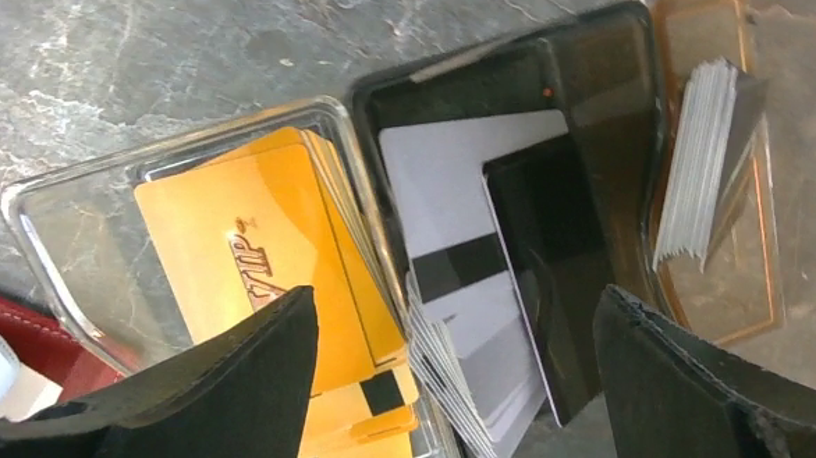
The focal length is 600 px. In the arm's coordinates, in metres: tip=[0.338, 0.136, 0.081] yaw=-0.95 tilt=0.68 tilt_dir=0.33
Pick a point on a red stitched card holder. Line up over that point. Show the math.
Red stitched card holder: at (45, 345)
Going straight down, the gripper lands at: (442, 275)
Offset right in the image ≈ -0.123 m
Offset up in the image ≈ -0.033 m
Image right, in the arm's axes = (cos(yaw), sin(yaw)) = (cos(-0.95), sin(-0.95)) = (0.582, -0.813)
Image up, in the arm's axes = (-sin(yaw), cos(yaw)) = (0.813, 0.582)
Move = offset right × image right + offset up × image up = -0.123 × (0.582, -0.813) + (-0.033) × (0.813, 0.582) = (-0.098, 0.081) m
Goal = tip + move = (0.338, 0.136) + (-0.098, 0.081) = (0.240, 0.217) m
Length of the move = √((-0.098)² + 0.081²) = 0.127 m
Lined up already (within 0.02 m)? 0.127 ≥ 0.02, so no
